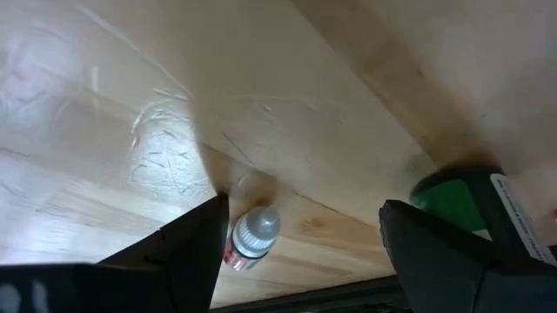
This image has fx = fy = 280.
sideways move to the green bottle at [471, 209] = 5.6 cm right
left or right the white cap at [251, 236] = left
